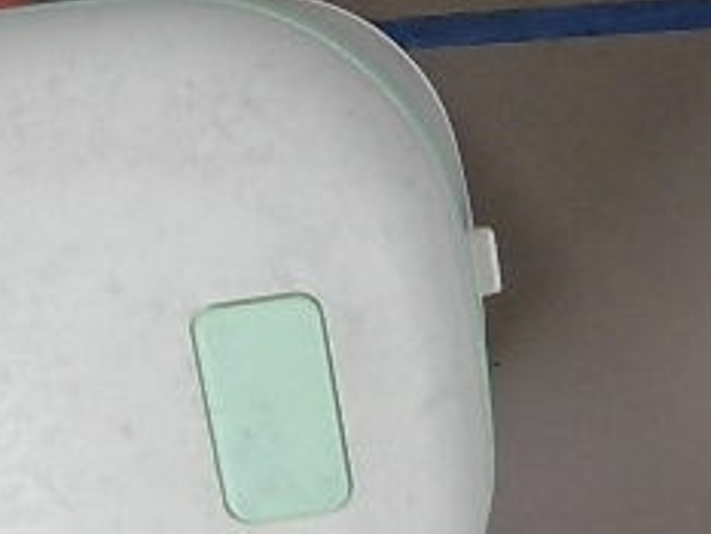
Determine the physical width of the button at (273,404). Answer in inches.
1.0
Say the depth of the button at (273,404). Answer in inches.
10.9
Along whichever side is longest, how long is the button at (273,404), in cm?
4.5
